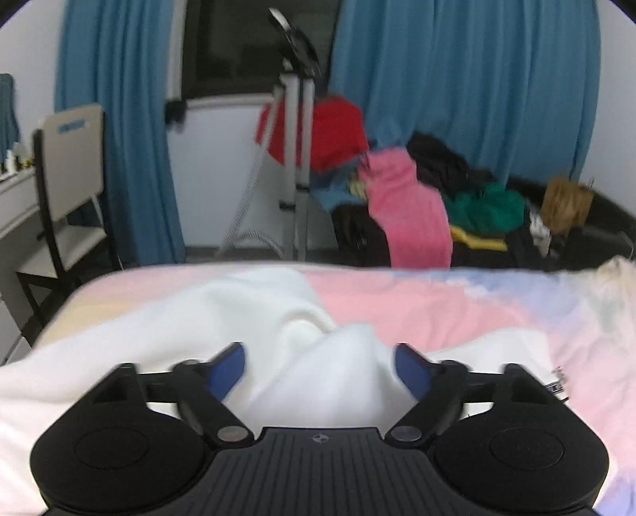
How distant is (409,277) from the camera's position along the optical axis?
452mm

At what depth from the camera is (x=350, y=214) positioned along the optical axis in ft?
3.637

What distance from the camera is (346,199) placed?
117.1 cm

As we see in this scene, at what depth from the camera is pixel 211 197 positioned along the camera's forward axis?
1.499 meters

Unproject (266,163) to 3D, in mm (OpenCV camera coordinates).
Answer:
(-254, -560, 1393)

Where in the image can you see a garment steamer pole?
(294,131)

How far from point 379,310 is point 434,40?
53.72 inches

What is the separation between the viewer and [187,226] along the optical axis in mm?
1592

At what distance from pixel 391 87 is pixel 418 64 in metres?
0.181

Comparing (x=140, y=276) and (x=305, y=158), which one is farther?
(x=305, y=158)

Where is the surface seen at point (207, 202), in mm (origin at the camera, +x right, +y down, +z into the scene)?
(-604, -402, 1514)

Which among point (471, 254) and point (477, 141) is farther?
point (477, 141)

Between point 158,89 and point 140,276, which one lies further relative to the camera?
point 158,89

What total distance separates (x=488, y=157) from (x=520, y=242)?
23.84 inches

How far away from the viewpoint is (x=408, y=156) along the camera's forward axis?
1.161m

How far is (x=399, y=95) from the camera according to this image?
45.60 inches

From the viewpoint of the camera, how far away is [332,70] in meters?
1.129

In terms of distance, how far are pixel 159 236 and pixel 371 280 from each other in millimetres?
1453

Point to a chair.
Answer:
[60,191]
